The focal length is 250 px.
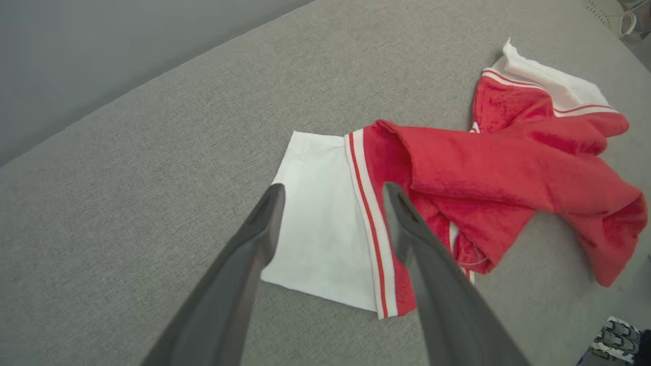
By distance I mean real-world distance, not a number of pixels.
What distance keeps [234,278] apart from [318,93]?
0.722ft

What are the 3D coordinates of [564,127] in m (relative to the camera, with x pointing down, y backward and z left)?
(-0.044, -0.229, -0.230)

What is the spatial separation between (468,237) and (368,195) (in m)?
0.091

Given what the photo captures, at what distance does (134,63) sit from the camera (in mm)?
425

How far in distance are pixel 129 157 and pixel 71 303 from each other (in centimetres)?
12.4

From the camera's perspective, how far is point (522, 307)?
22.3 cm

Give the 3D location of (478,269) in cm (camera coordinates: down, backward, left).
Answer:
(8.1, -20.7, -13.0)

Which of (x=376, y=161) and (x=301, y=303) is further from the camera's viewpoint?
(x=376, y=161)

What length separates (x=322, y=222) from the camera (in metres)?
0.215

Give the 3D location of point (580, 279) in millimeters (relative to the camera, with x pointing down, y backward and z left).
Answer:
(108, -241, -262)

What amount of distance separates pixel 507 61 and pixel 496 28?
0.078m

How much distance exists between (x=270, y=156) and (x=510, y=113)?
25.8 centimetres

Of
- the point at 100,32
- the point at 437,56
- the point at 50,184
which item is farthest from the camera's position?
the point at 100,32

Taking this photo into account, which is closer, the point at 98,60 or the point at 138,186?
the point at 138,186

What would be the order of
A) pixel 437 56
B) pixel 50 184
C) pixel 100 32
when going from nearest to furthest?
pixel 50 184, pixel 437 56, pixel 100 32

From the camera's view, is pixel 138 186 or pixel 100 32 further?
pixel 100 32

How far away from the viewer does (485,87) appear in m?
0.272

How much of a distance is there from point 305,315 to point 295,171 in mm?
120

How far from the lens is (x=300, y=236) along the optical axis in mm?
210

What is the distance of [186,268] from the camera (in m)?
0.196

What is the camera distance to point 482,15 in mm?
318

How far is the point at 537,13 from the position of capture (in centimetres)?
33.6

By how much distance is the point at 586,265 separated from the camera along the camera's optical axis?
24.6cm
